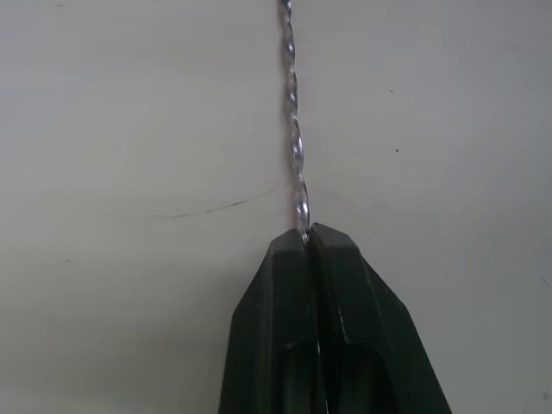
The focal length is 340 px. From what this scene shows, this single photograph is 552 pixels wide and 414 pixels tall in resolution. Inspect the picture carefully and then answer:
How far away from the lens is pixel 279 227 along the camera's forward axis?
0.363ft

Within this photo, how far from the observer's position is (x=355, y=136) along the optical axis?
4.67 inches

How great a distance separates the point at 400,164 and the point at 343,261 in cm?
5.7

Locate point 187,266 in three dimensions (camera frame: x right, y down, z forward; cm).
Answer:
(-2.8, 2.0, 10.8)

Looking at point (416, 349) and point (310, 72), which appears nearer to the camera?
point (416, 349)

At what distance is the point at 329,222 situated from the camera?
110mm

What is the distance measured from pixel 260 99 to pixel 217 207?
4.3 centimetres

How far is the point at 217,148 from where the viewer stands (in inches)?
4.76

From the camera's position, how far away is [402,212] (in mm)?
110

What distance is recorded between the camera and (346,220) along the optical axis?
0.361 feet

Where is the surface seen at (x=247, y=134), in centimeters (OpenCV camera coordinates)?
(-1.0, -2.5, 12.1)

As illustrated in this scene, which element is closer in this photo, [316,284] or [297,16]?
[316,284]

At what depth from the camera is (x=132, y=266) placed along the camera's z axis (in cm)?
11.0

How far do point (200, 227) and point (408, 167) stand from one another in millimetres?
72

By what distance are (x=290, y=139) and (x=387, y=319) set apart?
7.3cm

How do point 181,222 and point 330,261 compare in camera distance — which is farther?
point 181,222

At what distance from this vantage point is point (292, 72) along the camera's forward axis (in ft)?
0.415

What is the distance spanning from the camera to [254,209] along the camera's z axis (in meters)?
0.113

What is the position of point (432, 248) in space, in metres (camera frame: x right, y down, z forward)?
(0.049, 0.014, 0.107)

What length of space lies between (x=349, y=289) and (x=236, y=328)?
0.023 metres
